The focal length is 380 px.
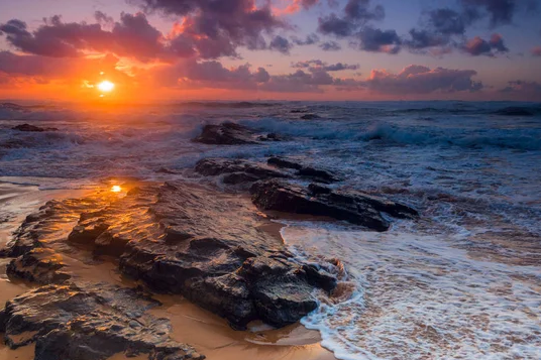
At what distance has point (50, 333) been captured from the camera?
288 cm

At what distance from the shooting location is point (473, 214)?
292 inches

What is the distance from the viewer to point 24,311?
3.14 meters

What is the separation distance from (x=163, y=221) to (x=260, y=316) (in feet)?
6.89

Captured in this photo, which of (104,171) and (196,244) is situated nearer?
(196,244)

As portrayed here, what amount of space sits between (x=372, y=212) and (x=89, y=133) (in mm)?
17886

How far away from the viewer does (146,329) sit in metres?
3.21

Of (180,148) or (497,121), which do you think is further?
(497,121)

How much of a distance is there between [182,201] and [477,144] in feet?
53.1

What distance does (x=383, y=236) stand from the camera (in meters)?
6.16

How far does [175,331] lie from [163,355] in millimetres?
387

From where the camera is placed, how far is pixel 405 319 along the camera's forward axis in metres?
3.61

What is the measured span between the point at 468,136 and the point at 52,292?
778 inches

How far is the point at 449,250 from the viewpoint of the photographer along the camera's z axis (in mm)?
5503

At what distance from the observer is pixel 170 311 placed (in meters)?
3.63

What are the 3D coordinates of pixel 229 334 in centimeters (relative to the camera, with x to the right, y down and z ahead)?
(-36, 136, 336)

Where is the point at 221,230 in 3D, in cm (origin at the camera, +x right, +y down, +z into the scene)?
(-66, 68, 516)

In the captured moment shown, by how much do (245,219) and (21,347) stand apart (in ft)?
13.5

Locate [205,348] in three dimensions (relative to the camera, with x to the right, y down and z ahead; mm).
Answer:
(-533, 1381, 3126)

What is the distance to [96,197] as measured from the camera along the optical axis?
298 inches

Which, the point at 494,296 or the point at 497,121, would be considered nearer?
the point at 494,296

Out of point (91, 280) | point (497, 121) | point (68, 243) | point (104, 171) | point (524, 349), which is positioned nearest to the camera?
point (524, 349)

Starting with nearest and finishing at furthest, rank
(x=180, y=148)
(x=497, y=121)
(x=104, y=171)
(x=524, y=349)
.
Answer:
(x=524, y=349) < (x=104, y=171) < (x=180, y=148) < (x=497, y=121)
